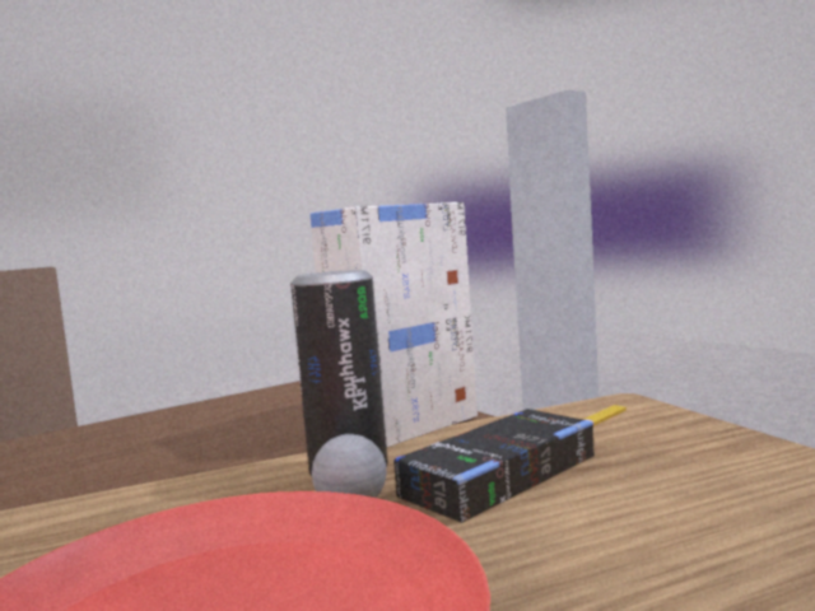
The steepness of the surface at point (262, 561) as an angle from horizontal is 0 deg.
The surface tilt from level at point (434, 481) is 90 deg.
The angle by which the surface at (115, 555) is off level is 36 deg.
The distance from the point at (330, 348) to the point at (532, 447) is 14 centimeters.
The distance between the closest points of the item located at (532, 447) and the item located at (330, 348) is 3 centimeters.
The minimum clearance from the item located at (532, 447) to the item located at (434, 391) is 7 centimeters.
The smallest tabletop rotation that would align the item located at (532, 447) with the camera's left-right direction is 41 deg.
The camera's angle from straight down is 83 deg.
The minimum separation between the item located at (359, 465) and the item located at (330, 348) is 1 centimeter.
